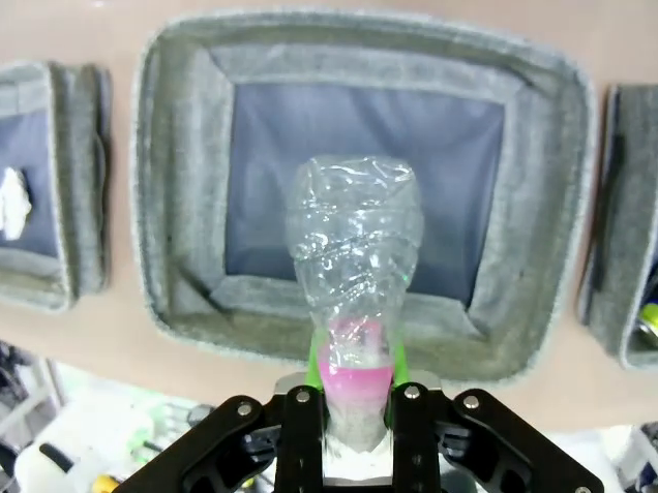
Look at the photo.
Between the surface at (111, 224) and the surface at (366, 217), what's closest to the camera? The surface at (366, 217) is nearer.
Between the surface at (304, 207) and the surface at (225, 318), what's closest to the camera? The surface at (304, 207) is nearer.
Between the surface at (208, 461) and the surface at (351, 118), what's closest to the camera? The surface at (208, 461) is nearer.
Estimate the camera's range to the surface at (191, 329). 26.3 centimetres, roughly.
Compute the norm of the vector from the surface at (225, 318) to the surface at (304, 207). That's roughly 20.3 centimetres.
